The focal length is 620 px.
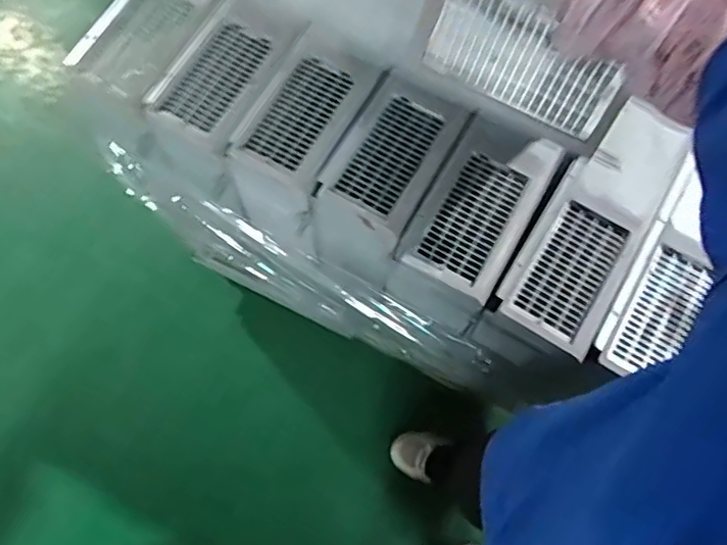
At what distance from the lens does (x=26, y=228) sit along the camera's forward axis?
154.5 cm

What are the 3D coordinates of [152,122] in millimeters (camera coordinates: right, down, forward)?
(-258, -183, 759)

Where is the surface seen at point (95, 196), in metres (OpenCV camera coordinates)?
(-0.668, -0.190, 1.545)

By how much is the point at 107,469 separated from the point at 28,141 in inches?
31.60

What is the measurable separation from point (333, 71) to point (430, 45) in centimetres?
27.2

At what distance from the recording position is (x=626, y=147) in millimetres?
688

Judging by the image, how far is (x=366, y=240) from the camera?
0.771 metres

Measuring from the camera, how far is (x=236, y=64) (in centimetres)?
77.2

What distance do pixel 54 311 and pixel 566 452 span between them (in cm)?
145.3

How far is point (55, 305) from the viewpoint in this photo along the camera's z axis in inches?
61.95

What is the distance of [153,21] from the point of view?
804 millimetres

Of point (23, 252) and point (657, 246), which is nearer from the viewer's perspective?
point (657, 246)

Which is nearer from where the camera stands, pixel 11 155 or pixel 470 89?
pixel 470 89

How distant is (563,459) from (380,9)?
40.0 centimetres

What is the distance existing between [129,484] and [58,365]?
39.2 cm

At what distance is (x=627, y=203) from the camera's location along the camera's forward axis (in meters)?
0.706

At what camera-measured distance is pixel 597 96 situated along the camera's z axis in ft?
1.610

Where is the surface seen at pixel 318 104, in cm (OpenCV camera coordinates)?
(-5.6, -20.6, 76.0)

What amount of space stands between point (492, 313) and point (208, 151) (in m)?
0.384

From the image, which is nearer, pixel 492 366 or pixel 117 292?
pixel 492 366

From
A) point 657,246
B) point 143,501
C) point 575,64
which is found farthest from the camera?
point 143,501

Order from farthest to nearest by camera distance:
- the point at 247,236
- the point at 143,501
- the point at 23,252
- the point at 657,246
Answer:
the point at 23,252, the point at 143,501, the point at 247,236, the point at 657,246

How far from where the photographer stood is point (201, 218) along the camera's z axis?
0.860m
